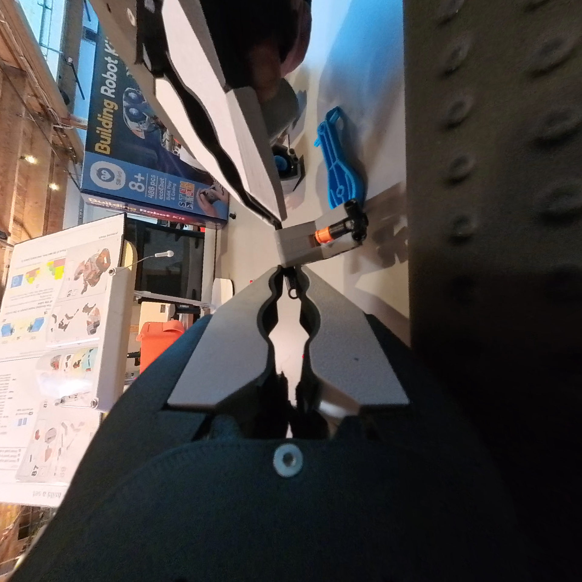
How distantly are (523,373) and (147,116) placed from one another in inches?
22.23

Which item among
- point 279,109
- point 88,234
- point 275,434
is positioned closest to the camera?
point 279,109

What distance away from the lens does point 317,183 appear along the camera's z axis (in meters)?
0.21

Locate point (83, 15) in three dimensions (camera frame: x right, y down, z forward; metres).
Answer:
(-4.230, -5.600, 4.971)

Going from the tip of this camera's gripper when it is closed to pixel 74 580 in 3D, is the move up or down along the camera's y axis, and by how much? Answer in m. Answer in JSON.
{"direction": "down", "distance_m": 0.058}

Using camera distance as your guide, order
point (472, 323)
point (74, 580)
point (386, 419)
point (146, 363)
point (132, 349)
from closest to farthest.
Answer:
point (74, 580) < point (386, 419) < point (472, 323) < point (146, 363) < point (132, 349)

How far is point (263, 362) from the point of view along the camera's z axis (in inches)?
2.94

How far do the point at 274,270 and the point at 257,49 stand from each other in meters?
0.10

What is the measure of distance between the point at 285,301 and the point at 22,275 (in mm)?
559

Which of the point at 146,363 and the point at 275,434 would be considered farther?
the point at 146,363

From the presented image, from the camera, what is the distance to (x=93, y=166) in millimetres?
373

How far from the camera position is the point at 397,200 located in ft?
0.45

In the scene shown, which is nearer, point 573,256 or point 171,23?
point 573,256

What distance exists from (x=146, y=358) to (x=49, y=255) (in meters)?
1.36

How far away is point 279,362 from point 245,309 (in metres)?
0.17

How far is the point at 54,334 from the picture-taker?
0.39 metres

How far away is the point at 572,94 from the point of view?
65 mm

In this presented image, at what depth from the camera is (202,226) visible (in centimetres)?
49.6

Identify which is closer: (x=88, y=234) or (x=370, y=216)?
(x=370, y=216)

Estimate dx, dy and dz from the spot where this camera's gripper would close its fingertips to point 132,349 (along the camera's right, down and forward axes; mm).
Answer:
(-1126, 427, 1578)

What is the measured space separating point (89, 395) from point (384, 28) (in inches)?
19.99

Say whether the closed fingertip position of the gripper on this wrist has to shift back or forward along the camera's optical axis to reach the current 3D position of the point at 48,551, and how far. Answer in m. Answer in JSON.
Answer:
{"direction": "back", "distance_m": 0.110}

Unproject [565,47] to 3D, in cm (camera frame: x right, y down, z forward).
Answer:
(7.5, -6.7, 6.7)

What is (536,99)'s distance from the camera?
7.2 cm

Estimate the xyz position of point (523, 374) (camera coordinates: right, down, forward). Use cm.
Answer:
(6.7, 2.4, 7.0)

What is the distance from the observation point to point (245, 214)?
38.1cm

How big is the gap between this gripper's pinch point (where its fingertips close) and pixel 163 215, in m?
0.39
